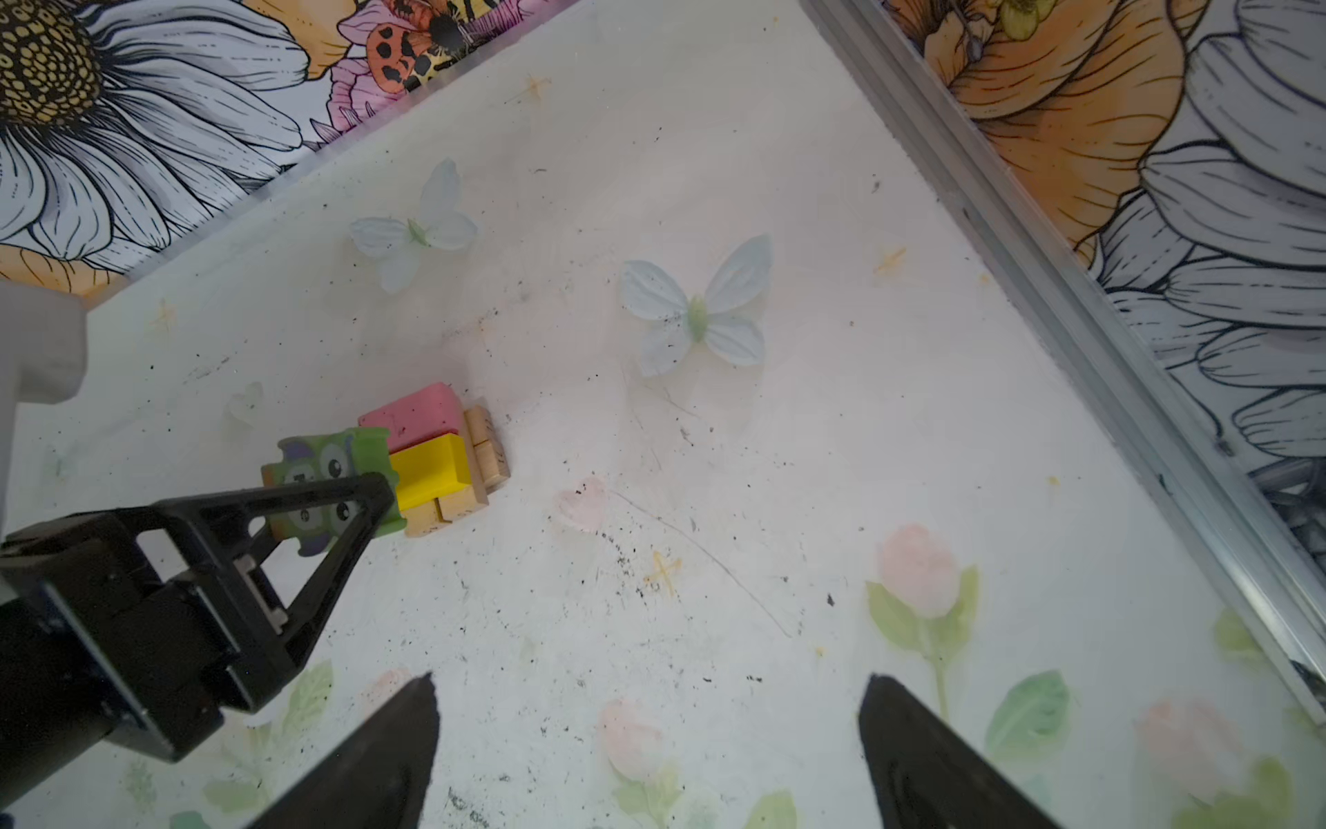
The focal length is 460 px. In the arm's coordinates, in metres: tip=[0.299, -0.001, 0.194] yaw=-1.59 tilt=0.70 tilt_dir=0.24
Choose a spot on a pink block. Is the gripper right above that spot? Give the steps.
Pink block: pixel (413, 415)
Where the gripper would land: (714, 598)
Gap right in the picture ≈ -0.178 m
Gap up in the picture ≈ 0.103 m
Picture right, in the arm's axes = (cos(yaw), sin(yaw)) = (cos(-1.59), sin(-1.59)) = (-0.019, -1.000)
Picture up, in the arm's axes = (-sin(yaw), cos(yaw)) = (1.000, -0.019)
Move = gap right × picture right + gap up × picture up = -0.178 × (-0.019, -1.000) + 0.103 × (1.000, -0.019) = (0.106, 0.176) m
Goal = tip + move = (0.299, -0.001) + (0.106, 0.176) = (0.405, 0.175) m
Distance to move = √(0.106² + 0.176²) = 0.205 m
Lined up (within 0.02 m)? 0.205 ≥ 0.02, so no
